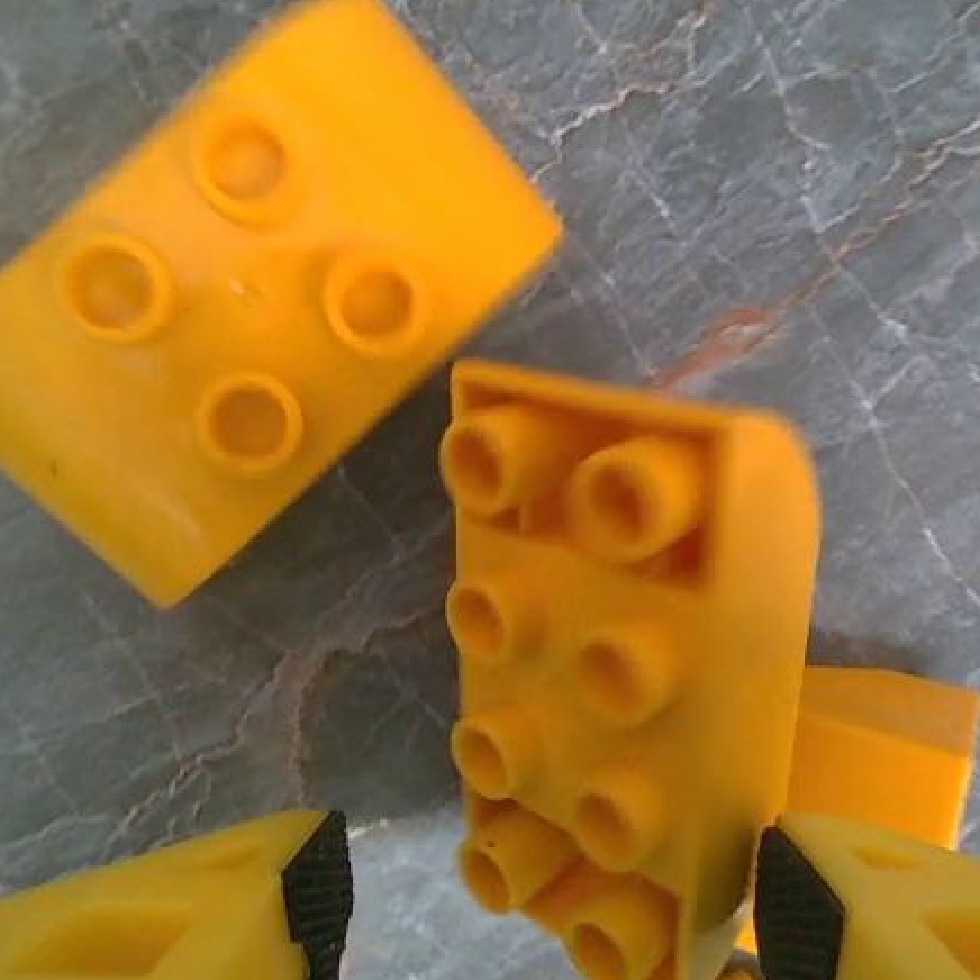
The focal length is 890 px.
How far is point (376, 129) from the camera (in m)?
0.077
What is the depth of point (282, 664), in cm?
10.6
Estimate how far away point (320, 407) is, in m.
0.080
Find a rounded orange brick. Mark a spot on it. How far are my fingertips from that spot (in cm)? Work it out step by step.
Where the fingertips would meet: pixel (553, 853), depth ≈ 9.4 cm
Rounded orange brick: pixel (239, 300), depth ≈ 7.7 cm
Forward = object depth - fingertip depth = 7.7 - 9.4 = -1.7 cm
Right of the fingertips ≈ -2.8 cm
Down from the fingertips ≈ -5.5 cm
Total distance = √(forward² + right² + down²) = √((-1.7)² + (-2.8)² + (-5.5)²) = 6.4 cm
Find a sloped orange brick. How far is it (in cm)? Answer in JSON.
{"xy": [623, 659], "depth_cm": 7.9}
